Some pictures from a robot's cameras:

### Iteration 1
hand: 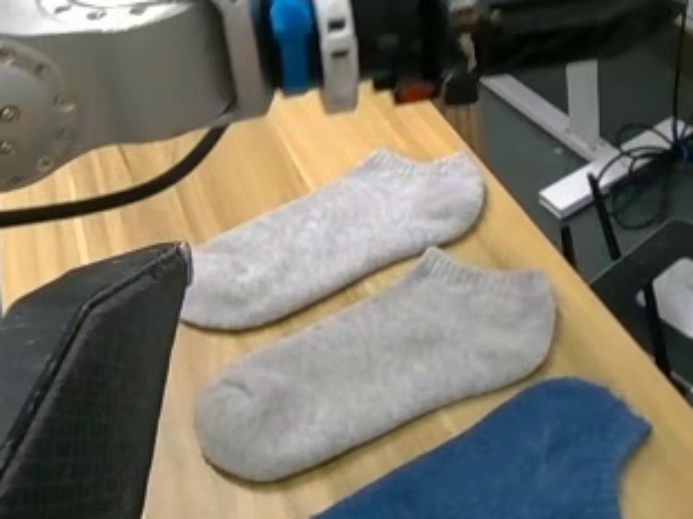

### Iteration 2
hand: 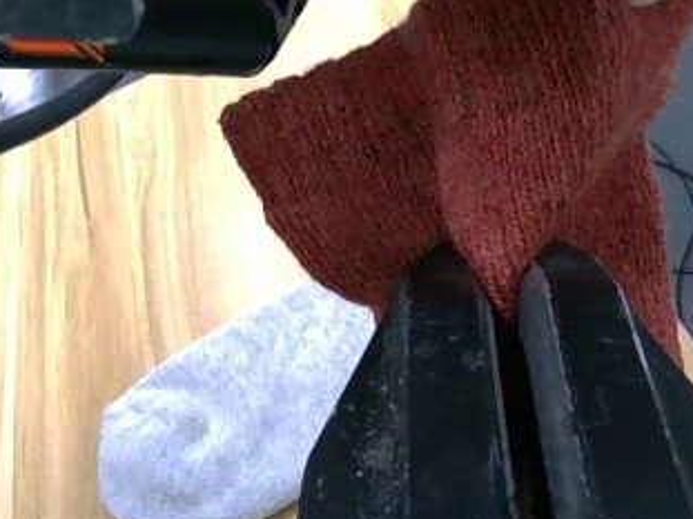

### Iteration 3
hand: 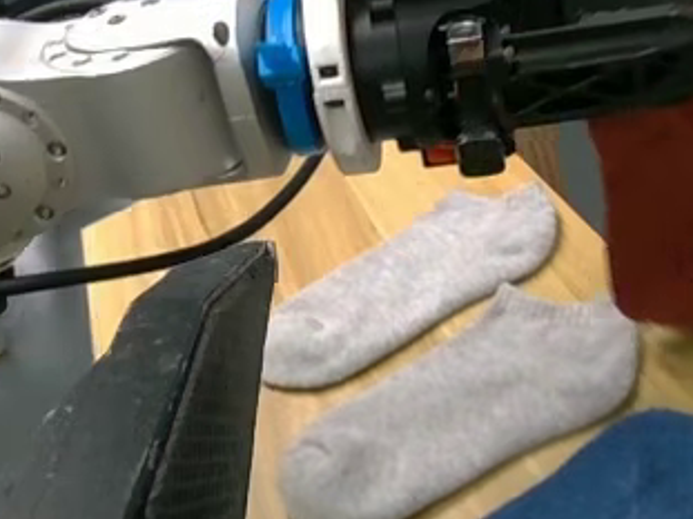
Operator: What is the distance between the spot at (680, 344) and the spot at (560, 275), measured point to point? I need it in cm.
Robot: approximately 7.9 centimeters
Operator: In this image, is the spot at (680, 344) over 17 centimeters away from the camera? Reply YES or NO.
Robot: YES
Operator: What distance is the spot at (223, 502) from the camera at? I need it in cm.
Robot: approximately 8.3 centimeters
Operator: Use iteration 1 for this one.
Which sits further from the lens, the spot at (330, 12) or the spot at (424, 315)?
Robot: the spot at (424, 315)
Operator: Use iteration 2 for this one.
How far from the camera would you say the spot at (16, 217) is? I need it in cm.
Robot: approximately 43.7 centimeters
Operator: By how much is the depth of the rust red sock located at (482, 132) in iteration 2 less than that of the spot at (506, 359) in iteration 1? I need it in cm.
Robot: 32.9 centimeters
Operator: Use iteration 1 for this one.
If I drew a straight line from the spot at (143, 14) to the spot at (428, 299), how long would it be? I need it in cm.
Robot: approximately 24.7 centimeters
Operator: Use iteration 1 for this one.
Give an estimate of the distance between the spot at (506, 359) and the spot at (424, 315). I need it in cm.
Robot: approximately 5.1 centimeters
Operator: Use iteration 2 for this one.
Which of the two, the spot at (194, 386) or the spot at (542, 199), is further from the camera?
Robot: the spot at (194, 386)
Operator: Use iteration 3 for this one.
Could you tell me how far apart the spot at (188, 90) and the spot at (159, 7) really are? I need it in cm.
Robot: approximately 2.5 centimeters
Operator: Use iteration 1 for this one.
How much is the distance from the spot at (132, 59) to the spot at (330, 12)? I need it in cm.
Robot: approximately 5.8 centimeters
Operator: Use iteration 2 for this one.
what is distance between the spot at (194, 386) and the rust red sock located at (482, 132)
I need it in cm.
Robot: approximately 25.2 centimeters
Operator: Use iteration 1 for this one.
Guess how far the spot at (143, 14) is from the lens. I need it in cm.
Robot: approximately 24.2 centimeters
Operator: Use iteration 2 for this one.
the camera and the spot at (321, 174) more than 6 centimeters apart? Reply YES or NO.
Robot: YES
